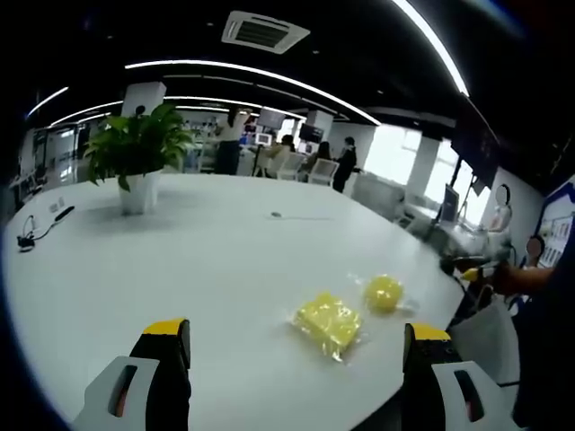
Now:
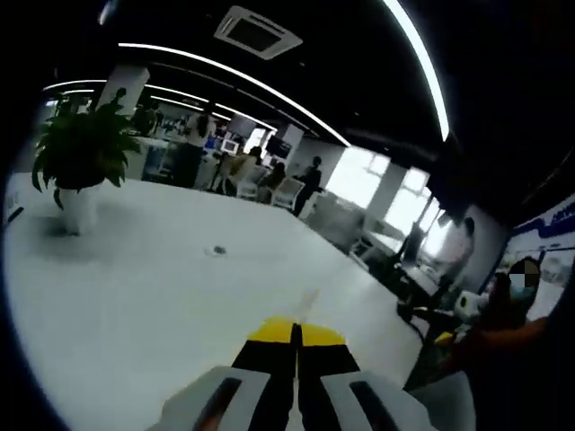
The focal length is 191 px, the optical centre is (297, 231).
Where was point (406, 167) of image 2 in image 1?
[438, 139]
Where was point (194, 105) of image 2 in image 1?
[218, 107]
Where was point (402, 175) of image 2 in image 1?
[435, 148]
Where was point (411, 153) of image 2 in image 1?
[441, 126]
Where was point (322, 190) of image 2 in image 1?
[360, 171]
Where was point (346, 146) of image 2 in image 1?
[377, 125]
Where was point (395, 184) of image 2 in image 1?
[431, 157]
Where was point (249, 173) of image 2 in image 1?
[286, 161]
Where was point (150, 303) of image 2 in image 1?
[219, 252]
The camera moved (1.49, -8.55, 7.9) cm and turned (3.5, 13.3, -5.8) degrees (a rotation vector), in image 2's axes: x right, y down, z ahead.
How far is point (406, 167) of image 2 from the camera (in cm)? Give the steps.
Same point in image 1: (438, 139)
Lens distortion: too large to triangulate
Depth by eye ~ 399.2 cm
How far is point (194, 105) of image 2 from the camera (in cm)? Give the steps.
Same point in image 1: (218, 107)
Lens distortion: too large to triangulate
Depth by eye ~ 427.6 cm
